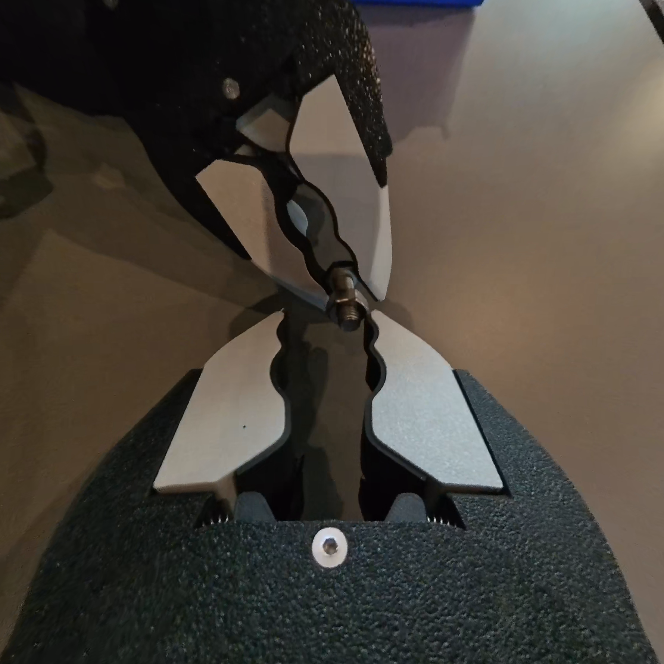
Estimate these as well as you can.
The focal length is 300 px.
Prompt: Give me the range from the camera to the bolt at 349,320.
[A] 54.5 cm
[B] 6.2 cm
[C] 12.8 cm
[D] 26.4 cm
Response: C

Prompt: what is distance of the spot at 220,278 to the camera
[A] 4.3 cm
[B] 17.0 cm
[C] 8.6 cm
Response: B

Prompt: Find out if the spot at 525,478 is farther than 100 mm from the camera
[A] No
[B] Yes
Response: A

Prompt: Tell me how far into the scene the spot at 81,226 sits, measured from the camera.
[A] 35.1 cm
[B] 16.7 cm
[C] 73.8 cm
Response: B

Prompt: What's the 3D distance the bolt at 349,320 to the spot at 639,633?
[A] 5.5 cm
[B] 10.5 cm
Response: B

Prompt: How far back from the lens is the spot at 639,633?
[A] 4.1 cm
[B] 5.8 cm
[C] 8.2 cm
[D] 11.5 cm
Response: A

